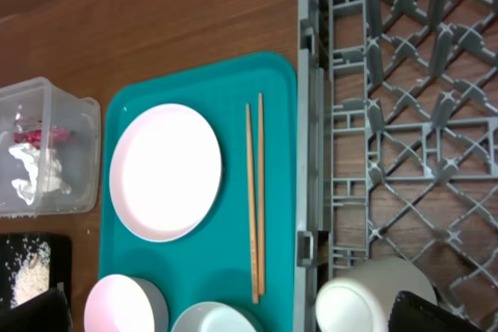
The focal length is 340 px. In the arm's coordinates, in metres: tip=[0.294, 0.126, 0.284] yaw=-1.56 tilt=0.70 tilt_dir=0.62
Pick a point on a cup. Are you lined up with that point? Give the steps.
Cup: pixel (366, 310)
Where the gripper would land, going straight down: (347, 250)
Error right in the image ≈ 0.024 m
Error up in the image ≈ -0.035 m
Image right, in the arm's axes = (cos(yaw), sin(yaw)) = (cos(-1.56), sin(-1.56)) = (0.011, -1.000)
Image up, in the arm's axes = (-sin(yaw), cos(yaw)) = (1.000, 0.011)
Move = error right × image right + error up × image up = 0.024 × (0.011, -1.000) + (-0.035) × (1.000, 0.011) = (-0.035, -0.024) m
New position = tip + move = (0.294, 0.126) + (-0.035, -0.024) = (0.259, 0.102) m
Length of the move = √((-0.035)² + (-0.024)²) = 0.042 m
Lined up (within 0.02 m)? 0.042 ≥ 0.02, so no
